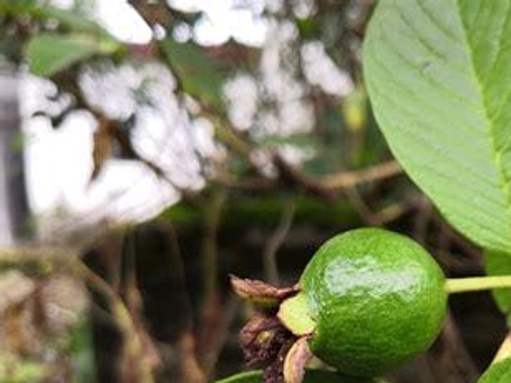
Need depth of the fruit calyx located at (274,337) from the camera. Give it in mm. 250mm from the camera.
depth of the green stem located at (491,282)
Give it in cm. Roughly 27.3cm.
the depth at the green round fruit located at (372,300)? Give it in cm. It's about 25.0cm away.
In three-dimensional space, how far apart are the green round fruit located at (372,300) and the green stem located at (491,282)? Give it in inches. Straight line: 1.4in.
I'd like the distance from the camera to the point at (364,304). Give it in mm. Its depth is about 249mm.
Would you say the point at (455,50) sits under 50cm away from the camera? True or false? True.
